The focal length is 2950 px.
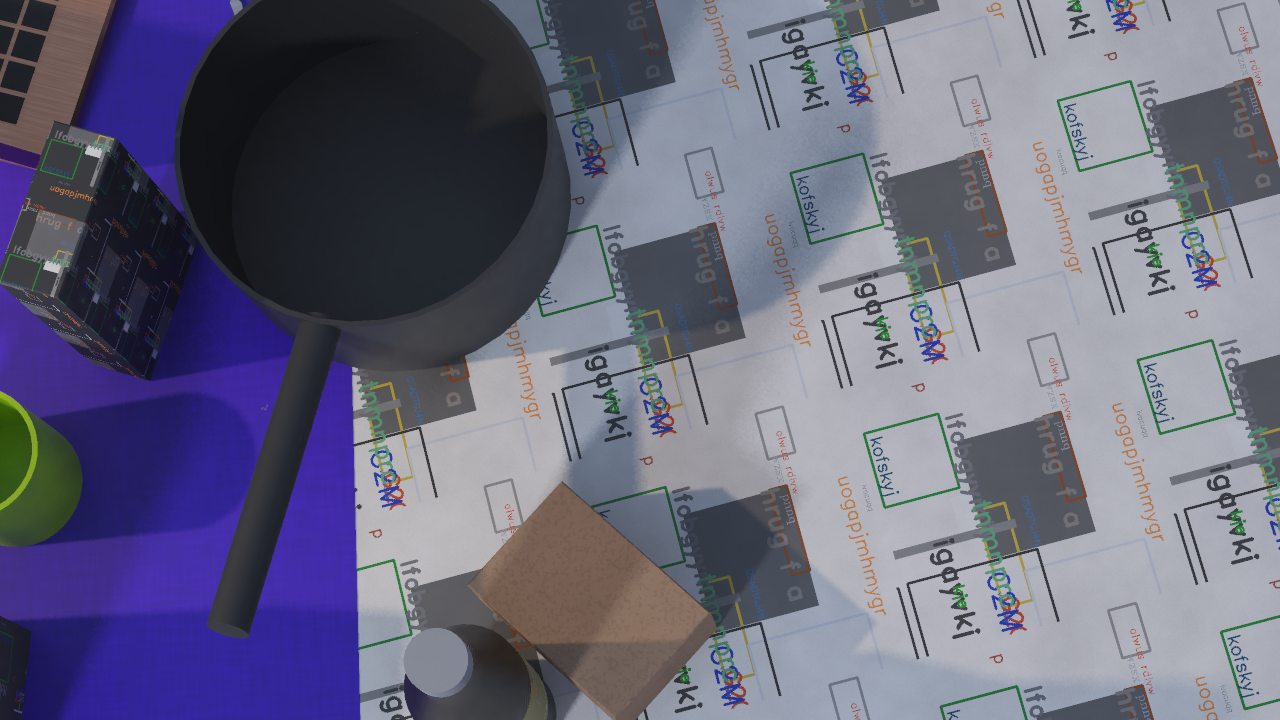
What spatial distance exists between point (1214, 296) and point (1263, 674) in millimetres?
206

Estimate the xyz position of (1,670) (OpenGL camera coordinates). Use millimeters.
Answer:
(-337, -164, -1558)

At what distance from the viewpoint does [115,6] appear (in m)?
1.680

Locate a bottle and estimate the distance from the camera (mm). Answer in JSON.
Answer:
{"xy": [472, 678], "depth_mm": 1375}

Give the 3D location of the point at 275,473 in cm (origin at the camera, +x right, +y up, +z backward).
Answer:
(-18.3, -5.7, -148.3)

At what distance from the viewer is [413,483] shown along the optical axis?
5.284 feet

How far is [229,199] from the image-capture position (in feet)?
5.401

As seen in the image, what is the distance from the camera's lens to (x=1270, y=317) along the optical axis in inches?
62.67

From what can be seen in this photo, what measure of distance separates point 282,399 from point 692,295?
0.249 m

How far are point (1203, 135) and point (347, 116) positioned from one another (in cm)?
47.5

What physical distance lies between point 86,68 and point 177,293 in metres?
0.143

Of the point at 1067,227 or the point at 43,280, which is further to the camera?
the point at 1067,227

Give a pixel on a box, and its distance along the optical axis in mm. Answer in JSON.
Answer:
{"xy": [593, 605], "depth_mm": 1526}

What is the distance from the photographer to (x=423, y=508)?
1.607 m

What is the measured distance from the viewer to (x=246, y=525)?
147.3 centimetres

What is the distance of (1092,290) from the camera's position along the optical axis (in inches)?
63.13

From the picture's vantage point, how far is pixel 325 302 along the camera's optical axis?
1634 millimetres

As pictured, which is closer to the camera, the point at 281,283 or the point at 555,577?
the point at 555,577
